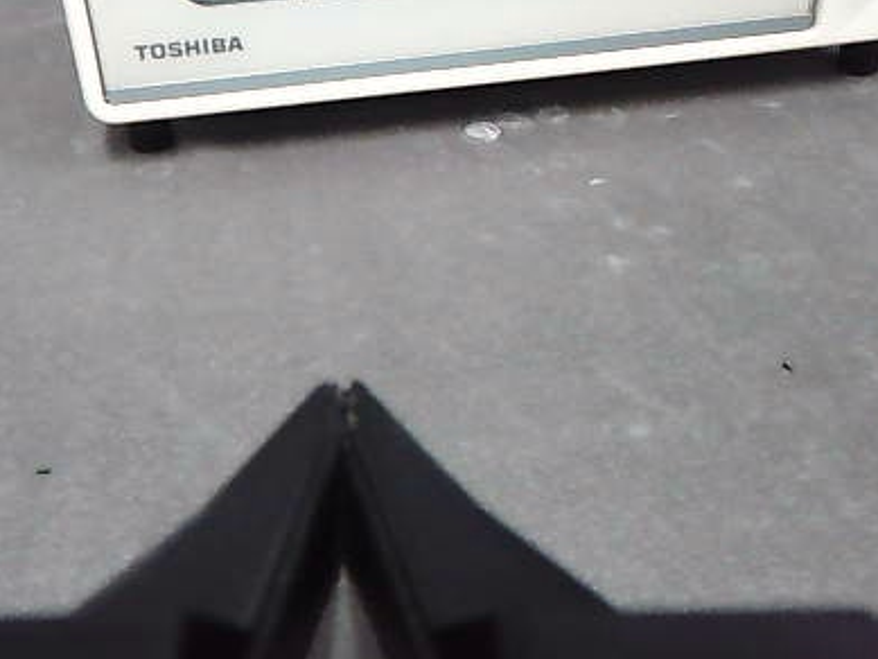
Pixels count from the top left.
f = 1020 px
Input: How distant is the oven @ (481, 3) from the gripper fingertips (cm)? Answer in JSON.
Output: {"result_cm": 30.0}
